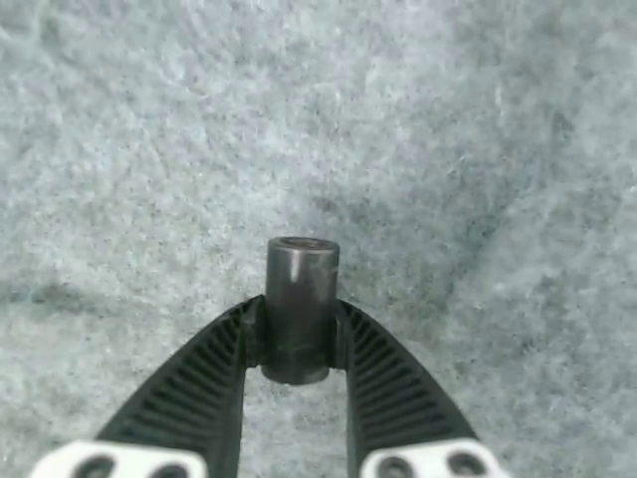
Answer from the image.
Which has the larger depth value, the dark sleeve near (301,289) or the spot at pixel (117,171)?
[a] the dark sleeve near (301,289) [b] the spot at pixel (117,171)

b

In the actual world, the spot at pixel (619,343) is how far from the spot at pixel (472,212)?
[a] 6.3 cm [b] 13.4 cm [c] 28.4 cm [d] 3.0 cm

a

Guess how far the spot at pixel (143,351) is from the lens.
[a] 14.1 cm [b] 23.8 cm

a

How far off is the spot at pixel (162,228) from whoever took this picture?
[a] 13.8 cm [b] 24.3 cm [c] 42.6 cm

a

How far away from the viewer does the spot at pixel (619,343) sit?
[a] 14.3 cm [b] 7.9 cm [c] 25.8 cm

a

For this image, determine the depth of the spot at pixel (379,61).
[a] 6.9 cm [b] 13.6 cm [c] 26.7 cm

b

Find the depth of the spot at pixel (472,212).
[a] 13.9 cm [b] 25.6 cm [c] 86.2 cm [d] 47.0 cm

a

